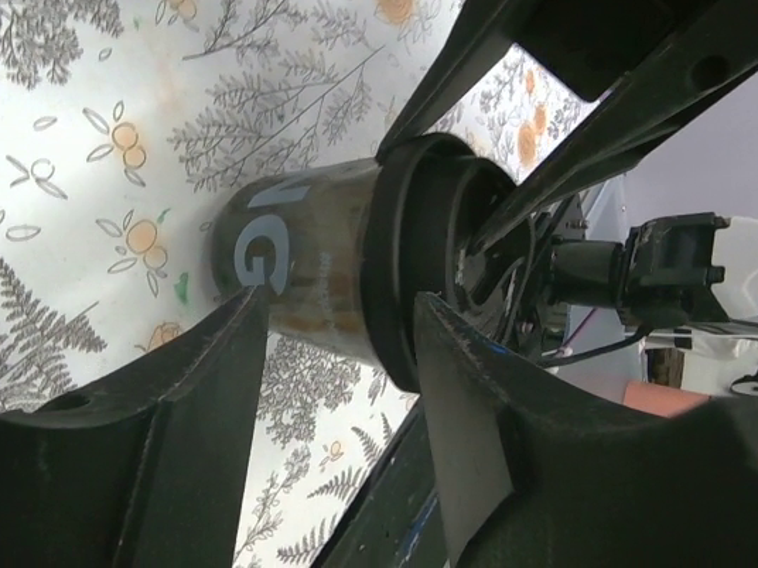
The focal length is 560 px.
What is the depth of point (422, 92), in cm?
17.3
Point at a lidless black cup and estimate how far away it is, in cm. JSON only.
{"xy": [347, 239], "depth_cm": 16.9}
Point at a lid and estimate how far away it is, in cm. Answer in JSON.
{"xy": [437, 192], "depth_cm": 16.4}
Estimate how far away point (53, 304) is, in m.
0.181
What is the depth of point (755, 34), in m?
0.133
